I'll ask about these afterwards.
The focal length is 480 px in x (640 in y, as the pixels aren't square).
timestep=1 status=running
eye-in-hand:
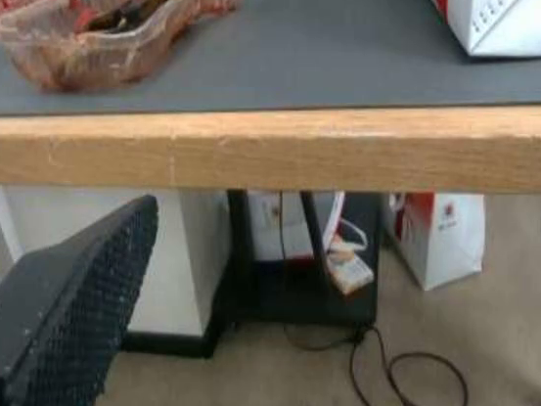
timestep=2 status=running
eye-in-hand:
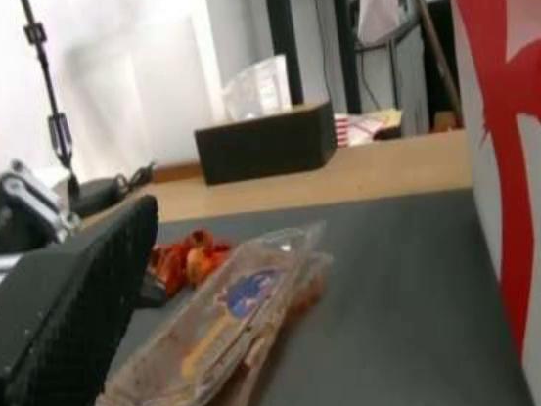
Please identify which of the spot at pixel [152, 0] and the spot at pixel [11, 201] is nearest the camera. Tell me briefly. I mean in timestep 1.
Looks like the spot at pixel [152, 0].
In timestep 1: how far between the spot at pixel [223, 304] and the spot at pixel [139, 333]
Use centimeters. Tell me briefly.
About 23 cm, straight-line.
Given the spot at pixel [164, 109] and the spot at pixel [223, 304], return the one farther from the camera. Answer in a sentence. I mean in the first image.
That would be the spot at pixel [223, 304].
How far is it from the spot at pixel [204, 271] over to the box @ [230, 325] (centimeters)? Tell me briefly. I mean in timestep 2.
Roughly 13 cm.
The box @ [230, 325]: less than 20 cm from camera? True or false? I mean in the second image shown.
False.
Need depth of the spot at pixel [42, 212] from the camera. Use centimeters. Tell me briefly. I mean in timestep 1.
Somewhere near 123 cm.
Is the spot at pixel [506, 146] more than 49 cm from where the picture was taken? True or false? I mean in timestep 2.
False.
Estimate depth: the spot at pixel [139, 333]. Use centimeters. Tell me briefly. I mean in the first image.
Around 130 cm.
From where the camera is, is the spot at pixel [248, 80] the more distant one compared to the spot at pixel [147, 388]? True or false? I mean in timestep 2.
True.
